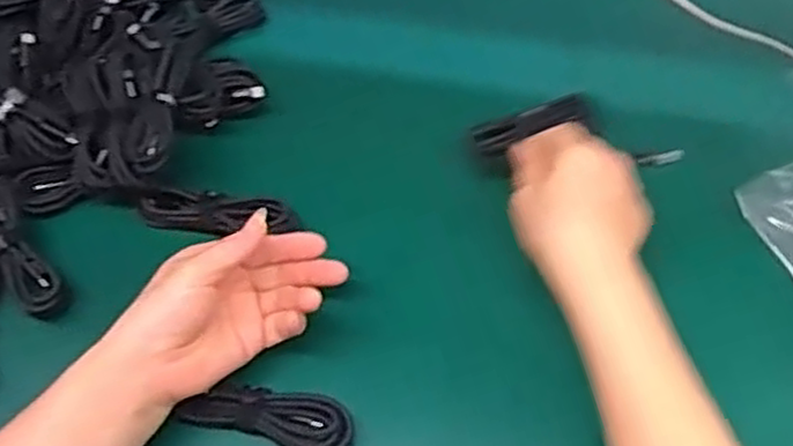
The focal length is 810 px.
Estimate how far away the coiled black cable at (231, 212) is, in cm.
56.0
